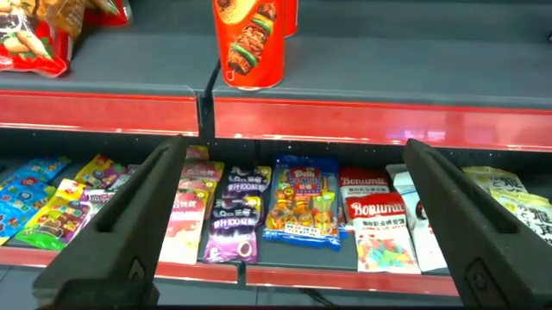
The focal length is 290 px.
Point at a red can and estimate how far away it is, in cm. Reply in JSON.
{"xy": [250, 21], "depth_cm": 23.7}
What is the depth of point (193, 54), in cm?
33.6
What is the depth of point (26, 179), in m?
0.741
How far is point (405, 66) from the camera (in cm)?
31.3
